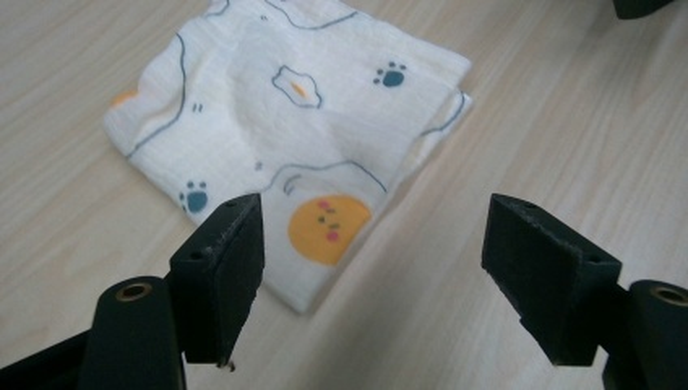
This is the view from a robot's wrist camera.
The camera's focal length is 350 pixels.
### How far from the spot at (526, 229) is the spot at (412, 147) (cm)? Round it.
Estimated: 10 cm.

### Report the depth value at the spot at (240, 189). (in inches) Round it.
Close to 6 in.

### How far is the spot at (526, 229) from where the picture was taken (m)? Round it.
It's 0.08 m away.

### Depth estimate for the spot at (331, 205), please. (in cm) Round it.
Maybe 16 cm.

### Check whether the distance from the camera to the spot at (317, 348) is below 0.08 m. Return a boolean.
false

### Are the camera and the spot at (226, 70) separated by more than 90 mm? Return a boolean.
true

